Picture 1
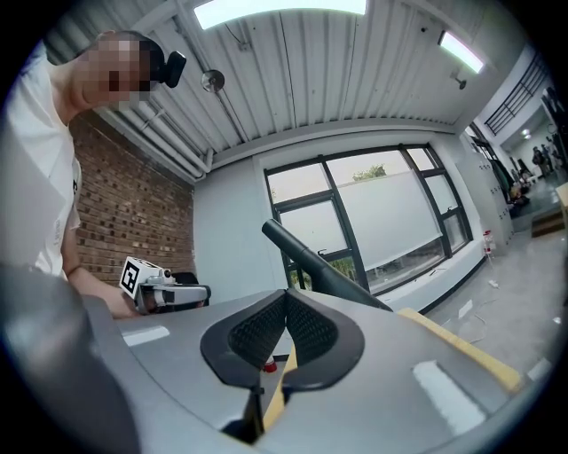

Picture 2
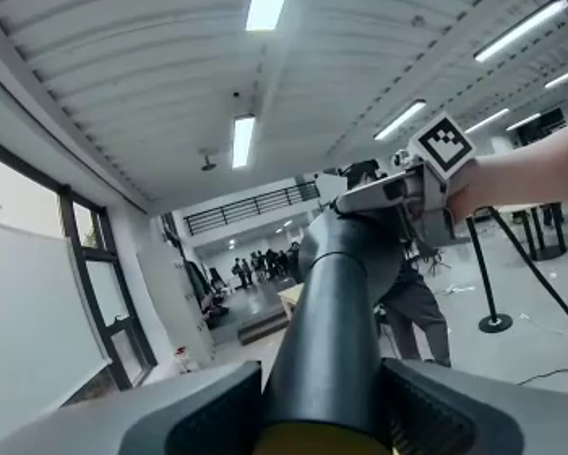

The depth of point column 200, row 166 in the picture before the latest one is 150 centimetres.
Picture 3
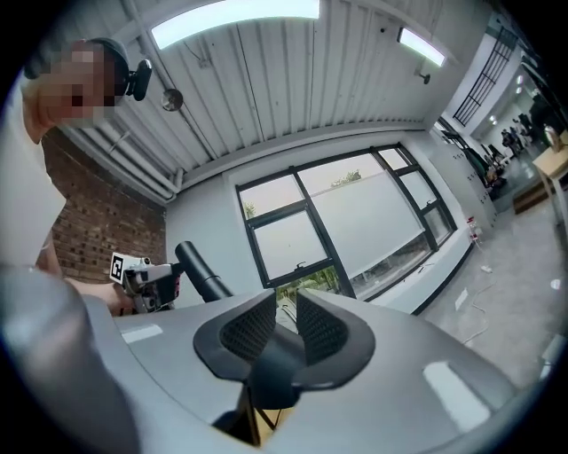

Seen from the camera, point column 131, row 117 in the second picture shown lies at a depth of 216 centimetres.
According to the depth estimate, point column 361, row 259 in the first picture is 152 centimetres from the camera.
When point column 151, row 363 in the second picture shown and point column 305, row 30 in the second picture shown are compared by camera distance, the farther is point column 151, row 363 in the second picture shown.
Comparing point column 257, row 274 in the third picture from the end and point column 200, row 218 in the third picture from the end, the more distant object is point column 200, row 218 in the third picture from the end.
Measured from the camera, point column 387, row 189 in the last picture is 189 centimetres away.
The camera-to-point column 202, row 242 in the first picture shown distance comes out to 166 centimetres.
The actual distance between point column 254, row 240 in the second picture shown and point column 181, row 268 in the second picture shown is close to 150 centimetres.
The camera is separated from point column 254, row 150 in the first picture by 177 centimetres.
